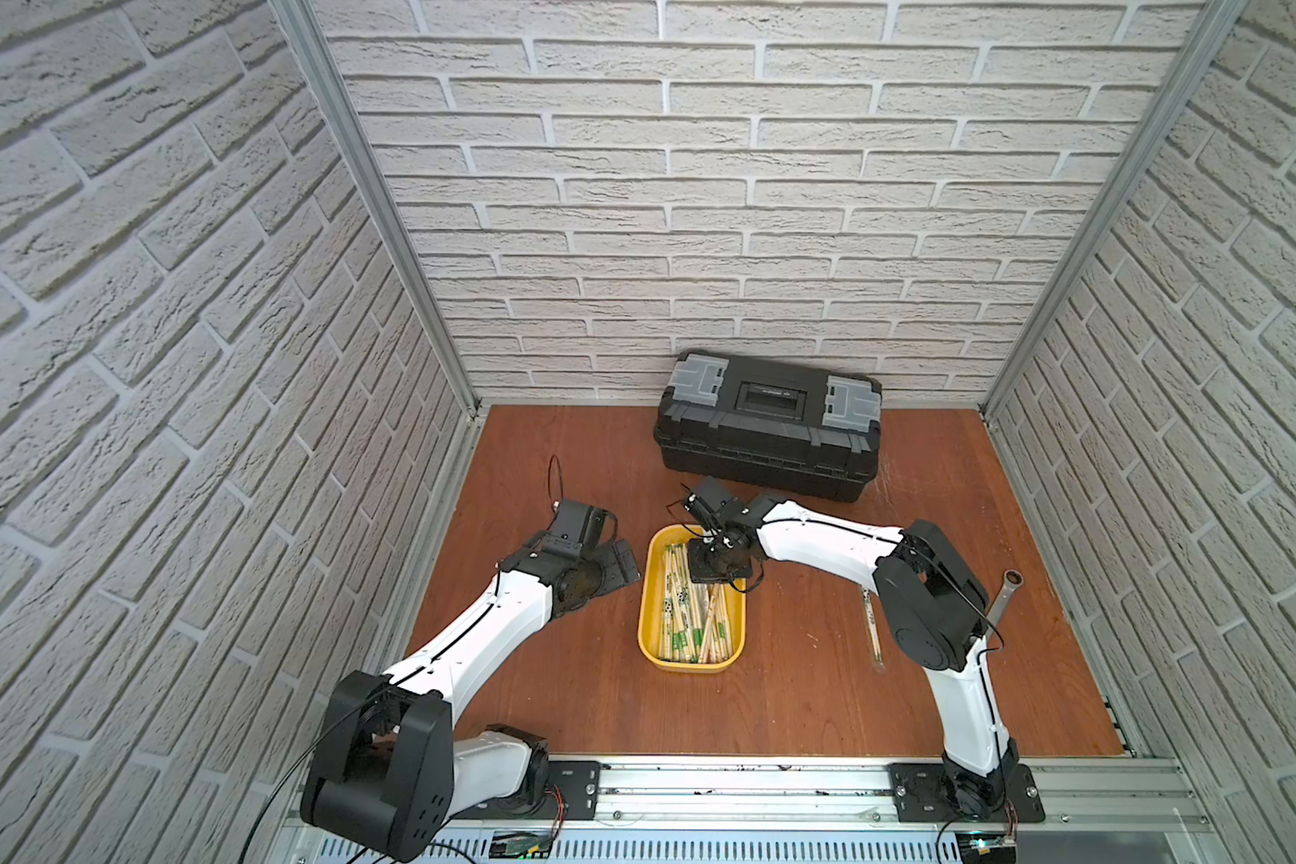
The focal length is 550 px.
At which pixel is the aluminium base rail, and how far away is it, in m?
(540, 833), 0.742 m
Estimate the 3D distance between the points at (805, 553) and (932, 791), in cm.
41.2
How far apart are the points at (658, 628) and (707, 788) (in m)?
0.24
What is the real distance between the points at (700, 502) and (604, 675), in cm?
33.2
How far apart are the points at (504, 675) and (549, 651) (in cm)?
7.4
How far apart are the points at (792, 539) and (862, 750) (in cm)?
38.6
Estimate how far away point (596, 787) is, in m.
0.76
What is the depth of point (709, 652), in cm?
85.0
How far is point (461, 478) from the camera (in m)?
1.12
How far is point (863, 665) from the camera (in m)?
0.87
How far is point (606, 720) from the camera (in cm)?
81.9
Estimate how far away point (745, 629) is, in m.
0.84
